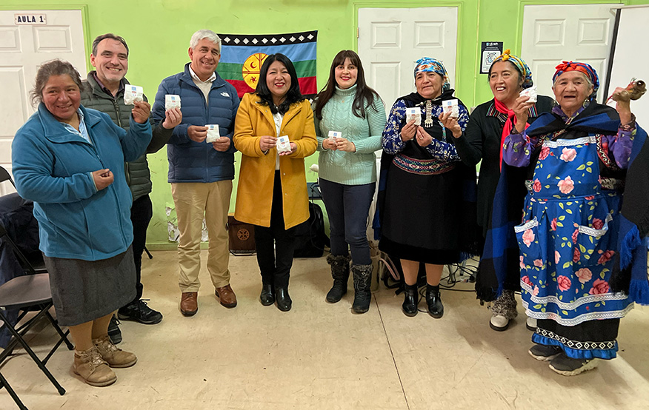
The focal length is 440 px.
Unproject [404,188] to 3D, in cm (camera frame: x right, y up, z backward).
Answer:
(50, 10, -278)

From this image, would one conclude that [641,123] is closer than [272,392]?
No

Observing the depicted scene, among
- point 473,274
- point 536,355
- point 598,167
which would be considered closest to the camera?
point 598,167

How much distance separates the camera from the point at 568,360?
91.5 inches

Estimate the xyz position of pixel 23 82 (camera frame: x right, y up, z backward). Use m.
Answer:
(-2.86, 1.17, -4.23)

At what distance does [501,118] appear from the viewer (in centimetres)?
255

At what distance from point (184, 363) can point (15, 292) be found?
928mm

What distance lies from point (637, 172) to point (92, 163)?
2.46 m

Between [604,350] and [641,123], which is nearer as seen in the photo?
[604,350]

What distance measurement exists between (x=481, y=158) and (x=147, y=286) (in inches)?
106

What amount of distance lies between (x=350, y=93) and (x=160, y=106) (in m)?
1.20

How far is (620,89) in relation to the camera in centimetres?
186

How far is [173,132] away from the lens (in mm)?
2734

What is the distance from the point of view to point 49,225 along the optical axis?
204cm

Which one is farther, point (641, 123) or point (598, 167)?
point (641, 123)

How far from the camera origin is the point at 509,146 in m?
2.30

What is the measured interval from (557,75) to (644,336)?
172 cm

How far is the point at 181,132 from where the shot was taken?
107 inches

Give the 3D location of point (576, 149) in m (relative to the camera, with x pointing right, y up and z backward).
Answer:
(1.19, 0.27, -2.11)

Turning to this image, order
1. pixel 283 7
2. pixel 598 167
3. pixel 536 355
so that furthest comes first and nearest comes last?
1. pixel 283 7
2. pixel 536 355
3. pixel 598 167

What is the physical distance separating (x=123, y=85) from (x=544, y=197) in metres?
2.45

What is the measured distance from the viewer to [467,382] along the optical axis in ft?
7.41

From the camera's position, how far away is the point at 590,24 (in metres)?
4.28
